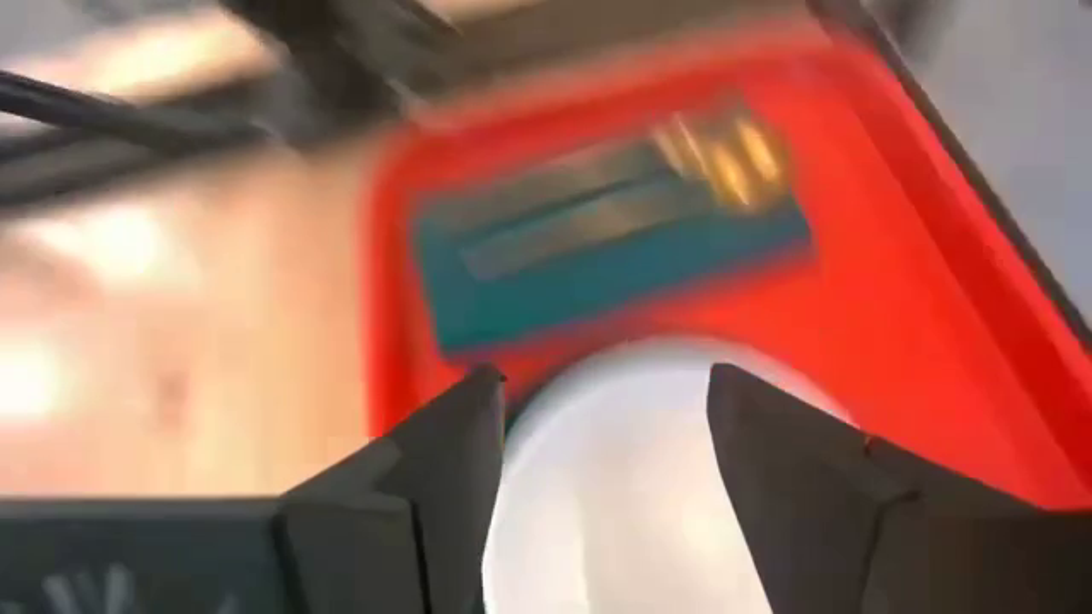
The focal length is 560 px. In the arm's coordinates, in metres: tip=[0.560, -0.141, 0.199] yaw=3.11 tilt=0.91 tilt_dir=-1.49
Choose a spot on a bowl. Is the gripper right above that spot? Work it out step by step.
Bowl: pixel (616, 478)
Where the gripper would land: (619, 536)
Offset right in the picture ≈ 0.000 m
Offset up in the picture ≈ 0.023 m
Picture right, in the arm's axes = (cos(yaw), sin(yaw)) = (cos(3.11), sin(3.11)) = (-1.000, 0.032)
Picture up, in the arm's axes = (-sin(yaw), cos(yaw)) = (-0.032, -1.000)
Move = offset right × picture right + offset up × picture up = 0.000 × (-1.000, 0.032) + 0.023 × (-0.032, -1.000) = (-0.001, -0.023) m
New position = tip + move = (0.560, -0.141) + (-0.001, -0.023) = (0.559, -0.164) m
Length of the move = √((-0.001)² + (-0.023)²) = 0.023 m
Lined up (within 0.02 m)? 0.023 ≥ 0.02, so no
